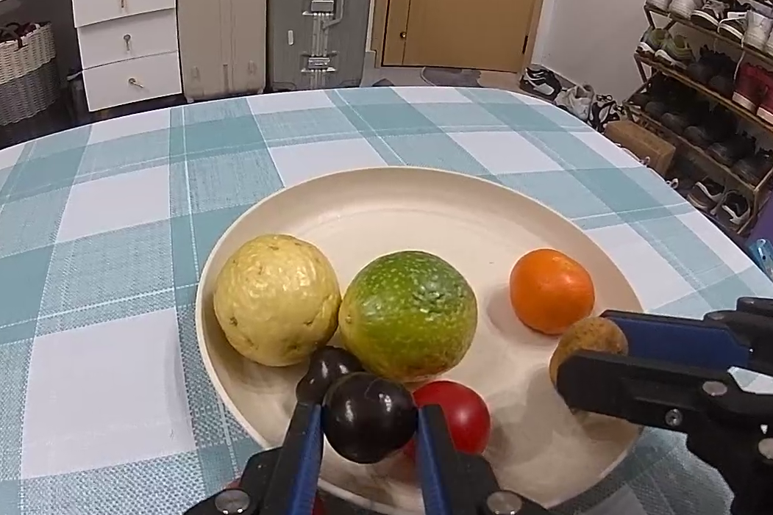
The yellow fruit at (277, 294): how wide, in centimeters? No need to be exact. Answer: 4 centimeters.
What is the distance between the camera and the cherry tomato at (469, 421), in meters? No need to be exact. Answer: 0.13 meters.
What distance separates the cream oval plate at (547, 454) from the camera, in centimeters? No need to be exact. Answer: 16 centimeters.
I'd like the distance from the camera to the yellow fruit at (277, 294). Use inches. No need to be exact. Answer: 6 inches.
